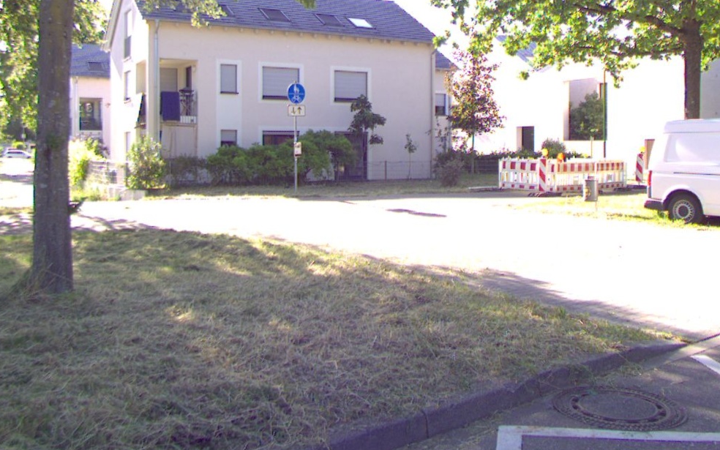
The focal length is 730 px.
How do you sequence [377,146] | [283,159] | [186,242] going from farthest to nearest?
[377,146]
[283,159]
[186,242]

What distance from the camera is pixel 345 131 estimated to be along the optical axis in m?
31.9

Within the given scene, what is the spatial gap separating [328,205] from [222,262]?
902cm

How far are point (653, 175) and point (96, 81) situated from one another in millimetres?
47917

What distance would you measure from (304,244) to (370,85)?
83.6 feet

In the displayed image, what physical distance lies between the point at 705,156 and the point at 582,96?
145 ft

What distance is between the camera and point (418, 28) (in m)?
37.2

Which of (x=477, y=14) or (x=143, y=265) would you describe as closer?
(x=143, y=265)

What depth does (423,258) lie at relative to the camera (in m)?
9.69

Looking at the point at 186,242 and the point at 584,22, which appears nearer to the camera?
the point at 186,242

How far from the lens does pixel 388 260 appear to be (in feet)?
30.1

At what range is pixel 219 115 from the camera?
3201cm

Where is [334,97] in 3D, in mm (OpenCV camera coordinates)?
(-1200, -5895, 34585)

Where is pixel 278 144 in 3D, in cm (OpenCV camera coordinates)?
(-351, -335, 3116)

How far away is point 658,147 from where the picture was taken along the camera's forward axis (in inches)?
589

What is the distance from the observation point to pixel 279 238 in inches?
454

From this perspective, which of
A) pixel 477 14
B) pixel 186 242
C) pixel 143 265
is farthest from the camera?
pixel 477 14

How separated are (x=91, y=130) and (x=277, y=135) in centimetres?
2672

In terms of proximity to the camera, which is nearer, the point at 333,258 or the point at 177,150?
the point at 333,258

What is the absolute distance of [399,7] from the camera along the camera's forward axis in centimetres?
3952

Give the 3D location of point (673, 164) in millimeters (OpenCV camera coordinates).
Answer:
(6355, -1187, 14694)

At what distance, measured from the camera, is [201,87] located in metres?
31.5

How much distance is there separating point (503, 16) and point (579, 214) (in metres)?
9.18
